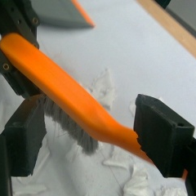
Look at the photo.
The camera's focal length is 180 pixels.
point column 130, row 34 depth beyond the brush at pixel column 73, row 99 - 27.8 centimetres.
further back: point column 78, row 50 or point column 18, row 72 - Point column 78, row 50.
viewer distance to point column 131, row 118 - 28.0 centimetres.
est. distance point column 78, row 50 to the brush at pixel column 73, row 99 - 23.1 centimetres.
